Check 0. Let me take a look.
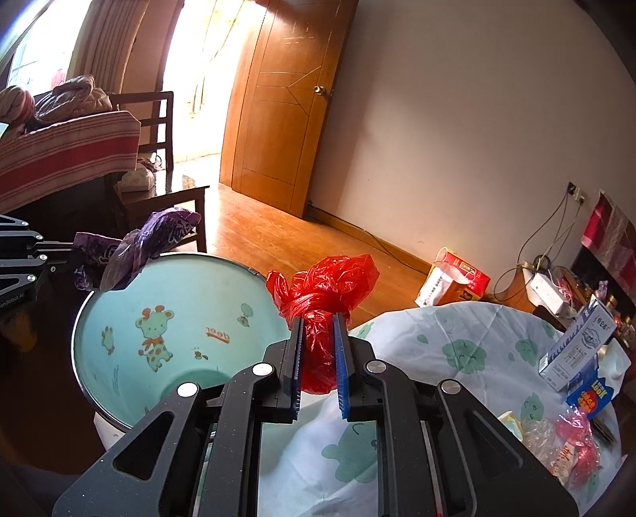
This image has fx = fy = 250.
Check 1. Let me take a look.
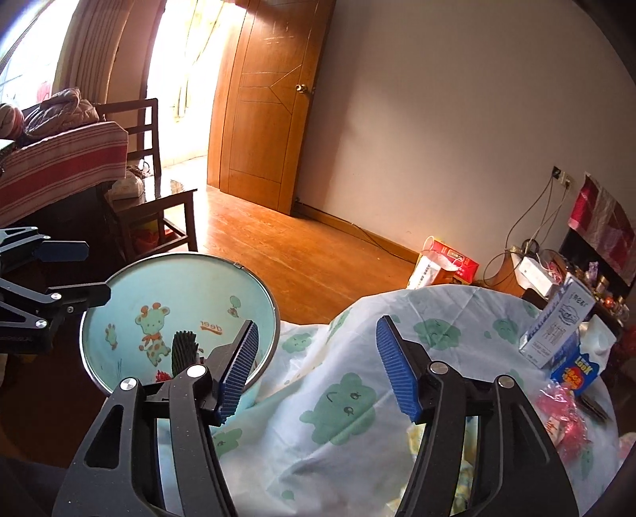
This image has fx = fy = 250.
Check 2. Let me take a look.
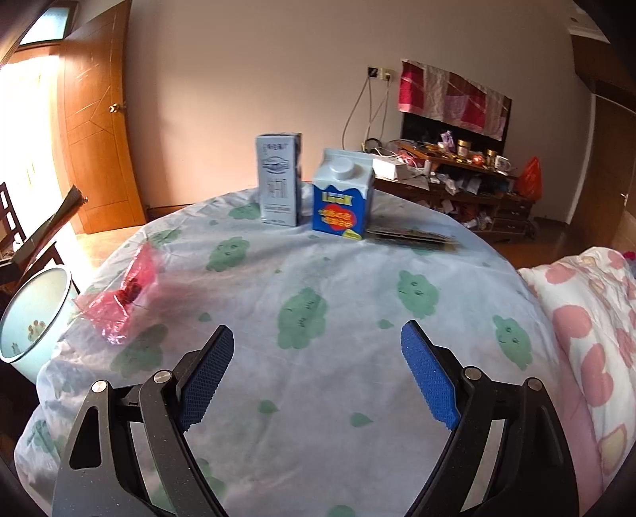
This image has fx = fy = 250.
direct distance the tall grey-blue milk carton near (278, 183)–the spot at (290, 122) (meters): 1.4
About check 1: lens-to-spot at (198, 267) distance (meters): 0.3
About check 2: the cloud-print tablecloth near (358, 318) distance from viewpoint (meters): 0.2
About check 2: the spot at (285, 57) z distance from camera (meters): 1.2
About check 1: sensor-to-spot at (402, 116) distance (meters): 1.3
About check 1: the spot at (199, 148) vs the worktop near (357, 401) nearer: worktop near (357, 401)
